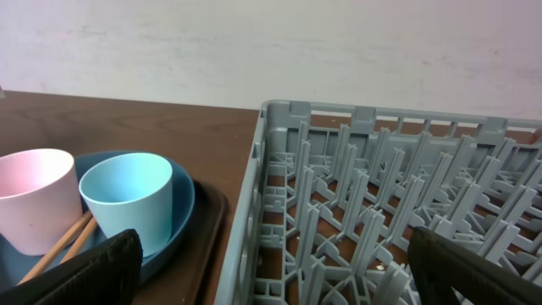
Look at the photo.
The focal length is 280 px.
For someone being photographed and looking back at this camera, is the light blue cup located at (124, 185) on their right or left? right
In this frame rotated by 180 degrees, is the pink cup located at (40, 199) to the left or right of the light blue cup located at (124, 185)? right
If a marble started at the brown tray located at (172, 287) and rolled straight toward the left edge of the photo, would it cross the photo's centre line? no
